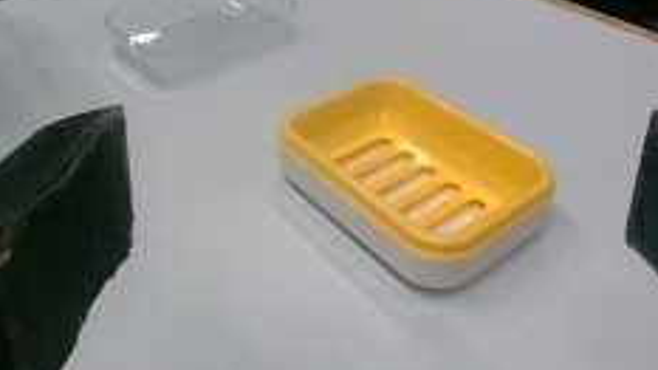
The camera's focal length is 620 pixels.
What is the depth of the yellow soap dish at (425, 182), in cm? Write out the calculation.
True span ≈ 13.5 cm
Edge pixels: (291, 113), (517, 242)
Span in the image = √((517 - 291)² + (242 - 113)²) = 260 px
Distance = focal length × true span / span in the image = 620 × 13.5 / 260 = 32.2 cm
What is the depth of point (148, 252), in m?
0.302
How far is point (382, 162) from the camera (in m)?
0.347
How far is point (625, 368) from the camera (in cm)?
25.0
